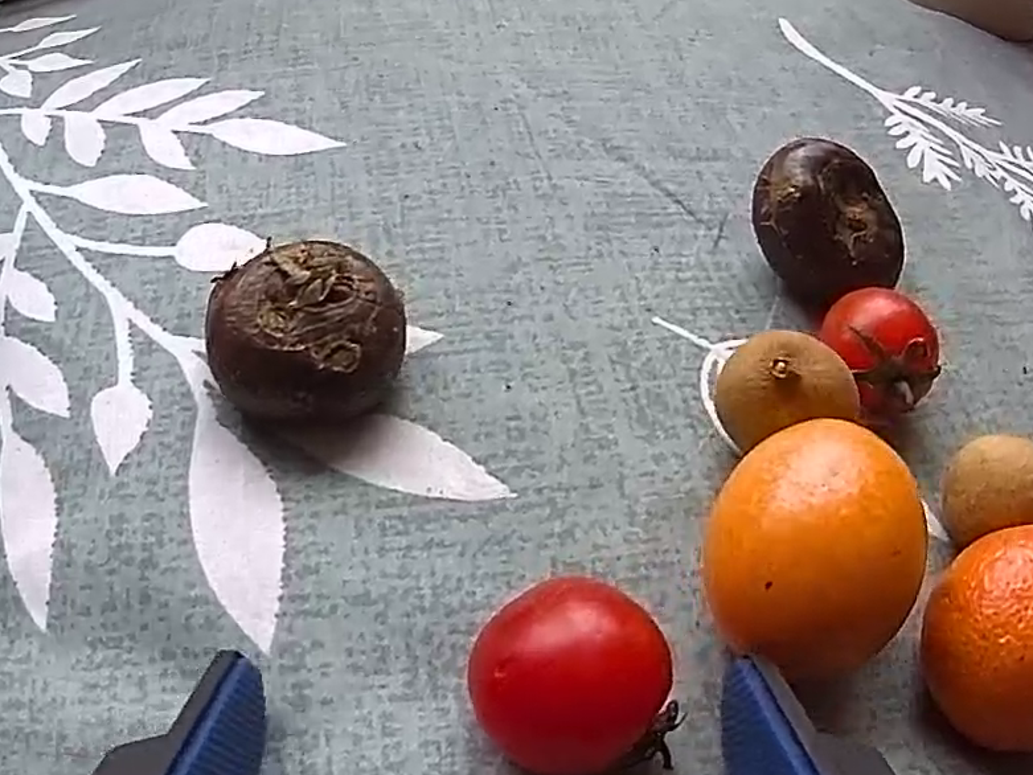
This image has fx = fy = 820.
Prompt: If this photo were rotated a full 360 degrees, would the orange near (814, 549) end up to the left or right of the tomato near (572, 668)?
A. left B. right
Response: B

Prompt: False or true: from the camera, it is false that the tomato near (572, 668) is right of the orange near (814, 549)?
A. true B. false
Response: A

